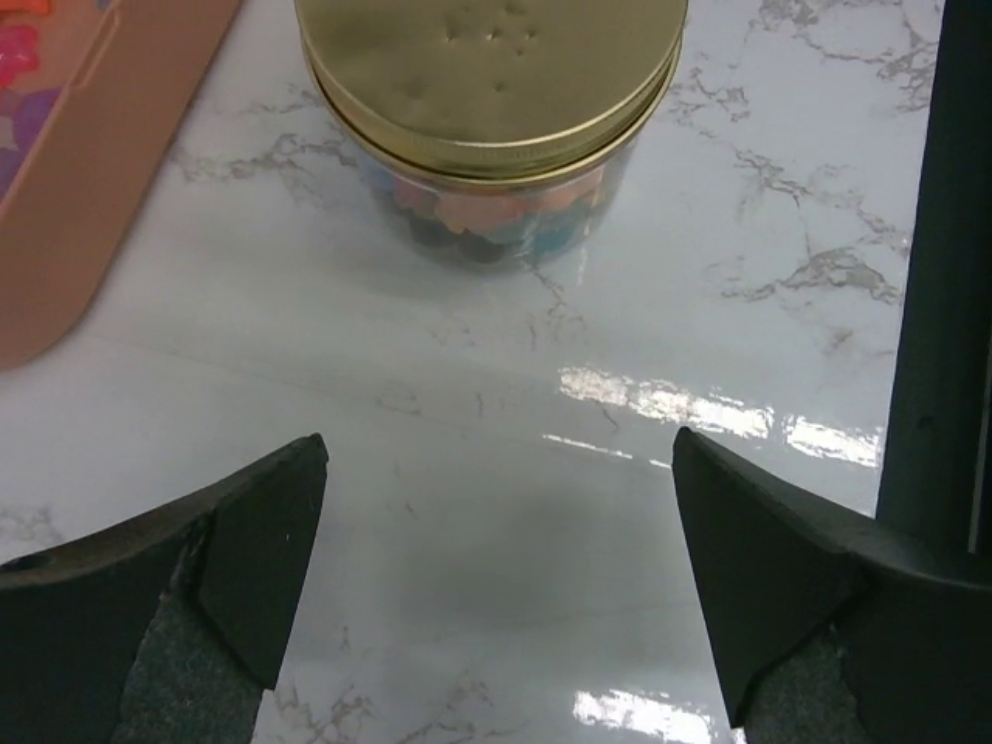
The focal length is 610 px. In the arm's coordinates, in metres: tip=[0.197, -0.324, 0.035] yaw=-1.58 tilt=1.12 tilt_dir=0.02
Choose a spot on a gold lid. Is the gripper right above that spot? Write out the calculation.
Gold lid: pixel (470, 89)
Where the gripper would land: (504, 459)
Gap right in the picture ≈ -0.002 m
Gap up in the picture ≈ 0.065 m
Picture right, in the arm's axes = (cos(yaw), sin(yaw)) = (cos(-1.58), sin(-1.58)) = (-0.009, -1.000)
Picture up, in the arm's axes = (-sin(yaw), cos(yaw)) = (1.000, -0.009)
Move = gap right · picture right + gap up · picture up = -0.002 · (-0.009, -1.000) + 0.065 · (1.000, -0.009) = (0.065, 0.001) m
Goal = tip + move = (0.197, -0.324) + (0.065, 0.001) = (0.262, -0.323) m
Distance to move = √(0.065² + 0.001²) = 0.065 m
Lined up (within 0.02 m)? 0.065 ≥ 0.02, so no
